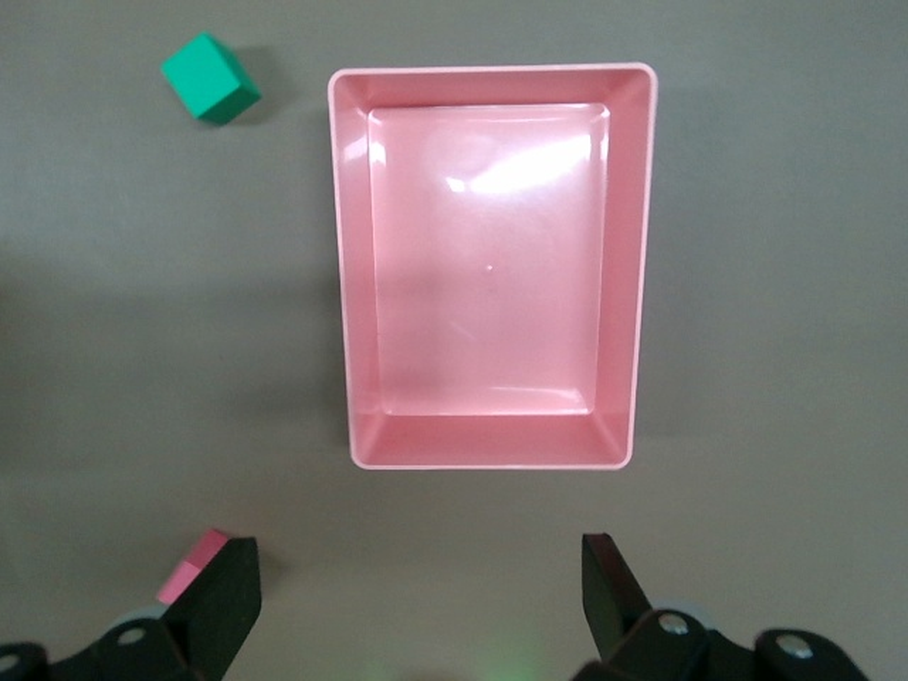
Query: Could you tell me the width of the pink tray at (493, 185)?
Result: 240 millimetres
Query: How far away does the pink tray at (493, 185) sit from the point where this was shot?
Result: 507 millimetres
